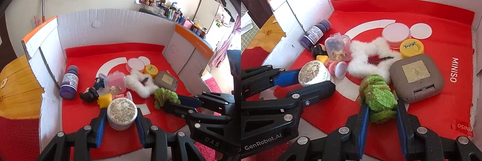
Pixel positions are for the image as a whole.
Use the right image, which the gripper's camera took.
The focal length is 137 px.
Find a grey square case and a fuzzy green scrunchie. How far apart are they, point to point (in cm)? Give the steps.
Grey square case: at (416, 78), depth: about 12.5 cm
Fuzzy green scrunchie: at (377, 97), depth: about 10.9 cm
Offset across the image: about 3.8 cm
Depth offset = 12.5 - 10.9 = 1.6 cm
Straight-line distance = sqrt(offset across the image^2 + depth offset^2) = sqrt(3.8^2 + 1.6^2) = 4.1 cm
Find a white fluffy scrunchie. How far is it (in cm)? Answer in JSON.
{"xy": [370, 58], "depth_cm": 16.3}
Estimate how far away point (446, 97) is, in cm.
12.7
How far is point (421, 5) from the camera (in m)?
0.183
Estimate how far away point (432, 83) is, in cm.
12.1
